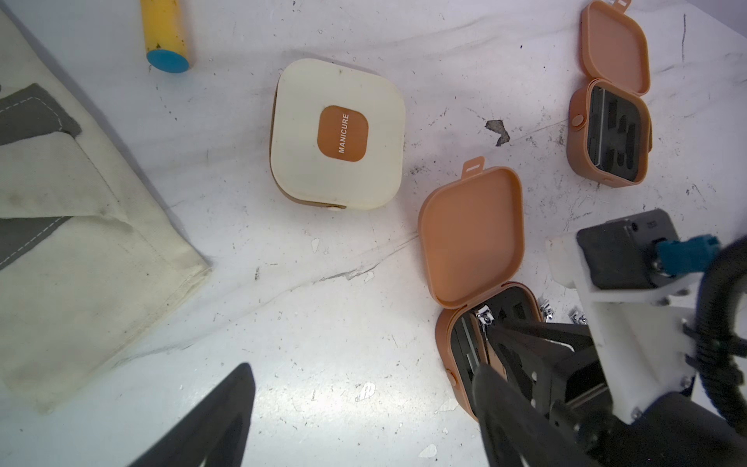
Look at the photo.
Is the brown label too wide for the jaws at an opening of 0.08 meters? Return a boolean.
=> false
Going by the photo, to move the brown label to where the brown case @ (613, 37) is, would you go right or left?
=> right
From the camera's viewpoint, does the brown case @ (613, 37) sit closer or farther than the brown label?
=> farther
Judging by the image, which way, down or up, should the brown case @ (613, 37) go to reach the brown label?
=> down
